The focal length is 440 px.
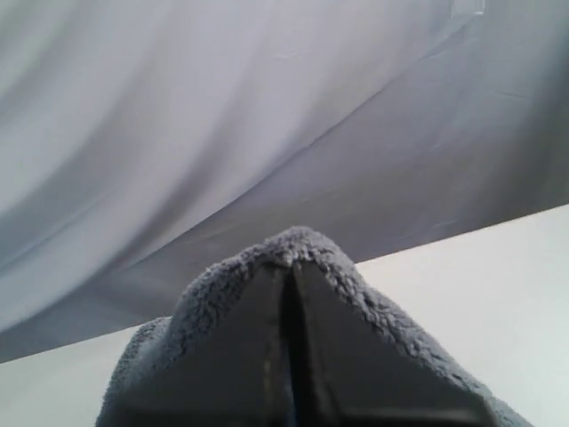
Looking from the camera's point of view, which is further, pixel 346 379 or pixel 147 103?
pixel 147 103

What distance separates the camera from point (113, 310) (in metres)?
1.246

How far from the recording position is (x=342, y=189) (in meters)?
1.180

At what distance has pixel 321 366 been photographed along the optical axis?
2.61 inches

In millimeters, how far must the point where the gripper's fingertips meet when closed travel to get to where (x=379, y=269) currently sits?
628

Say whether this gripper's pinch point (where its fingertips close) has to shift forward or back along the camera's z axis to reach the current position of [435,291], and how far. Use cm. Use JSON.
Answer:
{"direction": "forward", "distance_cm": 54.0}

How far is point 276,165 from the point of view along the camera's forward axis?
3.603 ft

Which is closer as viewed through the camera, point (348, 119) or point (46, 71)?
point (46, 71)

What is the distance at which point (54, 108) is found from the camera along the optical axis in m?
0.928

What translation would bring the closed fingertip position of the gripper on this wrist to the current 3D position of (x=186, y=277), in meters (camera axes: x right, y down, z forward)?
(-0.274, 0.205, 1.116)

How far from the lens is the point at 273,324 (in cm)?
8.3

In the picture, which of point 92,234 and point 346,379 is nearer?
point 346,379

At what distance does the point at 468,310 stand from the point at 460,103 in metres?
0.650

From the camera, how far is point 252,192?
1128 millimetres

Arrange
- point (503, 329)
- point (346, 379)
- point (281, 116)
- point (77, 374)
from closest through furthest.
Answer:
point (346, 379) < point (503, 329) < point (77, 374) < point (281, 116)

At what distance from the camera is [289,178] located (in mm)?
1127

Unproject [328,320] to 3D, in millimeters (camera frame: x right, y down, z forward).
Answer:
(9, 24, 83)

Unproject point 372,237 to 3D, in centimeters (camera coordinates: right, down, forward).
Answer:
(26.0, 12.7, 128.0)

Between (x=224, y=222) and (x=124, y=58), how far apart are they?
472 millimetres

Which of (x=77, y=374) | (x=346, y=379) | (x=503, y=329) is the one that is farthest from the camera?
(x=77, y=374)

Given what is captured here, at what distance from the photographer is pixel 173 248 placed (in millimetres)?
1174

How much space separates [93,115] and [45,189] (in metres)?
0.217

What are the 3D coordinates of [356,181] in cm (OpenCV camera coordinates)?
(19.6, -3.2, 117.5)

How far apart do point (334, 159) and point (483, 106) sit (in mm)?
398

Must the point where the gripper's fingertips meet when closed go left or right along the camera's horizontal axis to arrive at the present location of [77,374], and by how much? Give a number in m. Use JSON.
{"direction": "left", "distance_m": 0.322}

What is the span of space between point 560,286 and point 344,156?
60.2 centimetres

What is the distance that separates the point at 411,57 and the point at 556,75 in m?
0.391
